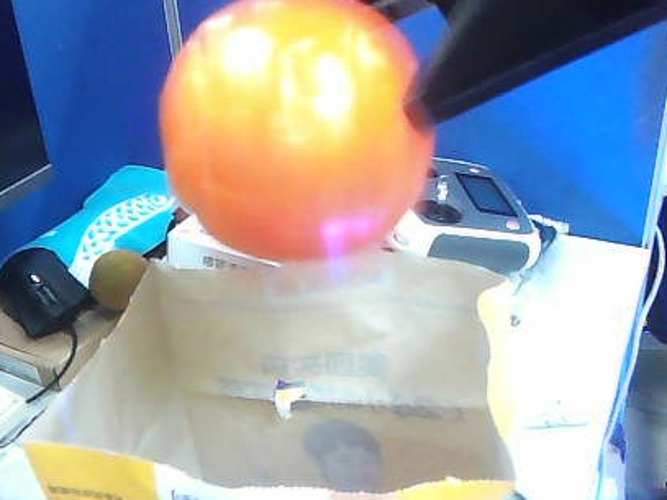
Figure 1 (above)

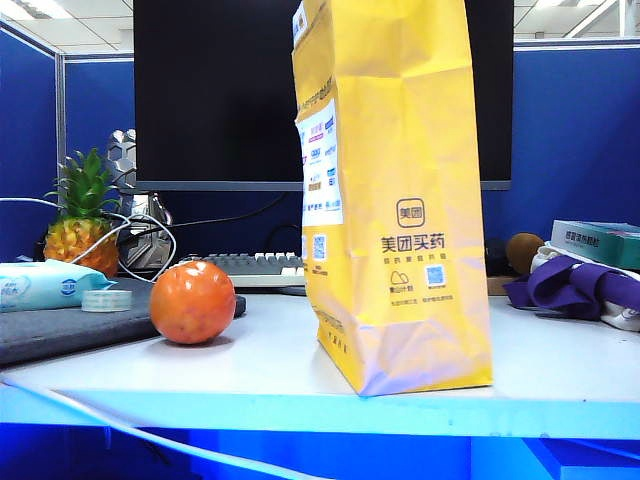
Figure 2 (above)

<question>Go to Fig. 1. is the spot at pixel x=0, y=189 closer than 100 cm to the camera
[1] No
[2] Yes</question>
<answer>2</answer>
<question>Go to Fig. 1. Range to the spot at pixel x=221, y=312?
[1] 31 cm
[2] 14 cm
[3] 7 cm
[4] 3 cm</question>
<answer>1</answer>
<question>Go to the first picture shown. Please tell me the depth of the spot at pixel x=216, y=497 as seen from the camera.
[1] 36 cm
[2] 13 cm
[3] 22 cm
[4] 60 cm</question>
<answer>3</answer>
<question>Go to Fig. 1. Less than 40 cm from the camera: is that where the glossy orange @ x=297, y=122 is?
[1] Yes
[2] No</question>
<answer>1</answer>
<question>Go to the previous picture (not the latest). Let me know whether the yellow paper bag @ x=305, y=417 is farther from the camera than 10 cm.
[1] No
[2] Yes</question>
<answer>2</answer>
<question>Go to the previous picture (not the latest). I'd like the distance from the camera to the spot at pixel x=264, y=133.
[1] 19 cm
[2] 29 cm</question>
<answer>1</answer>
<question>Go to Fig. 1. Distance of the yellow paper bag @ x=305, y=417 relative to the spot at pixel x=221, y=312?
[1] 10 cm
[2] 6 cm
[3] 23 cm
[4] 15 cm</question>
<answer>2</answer>
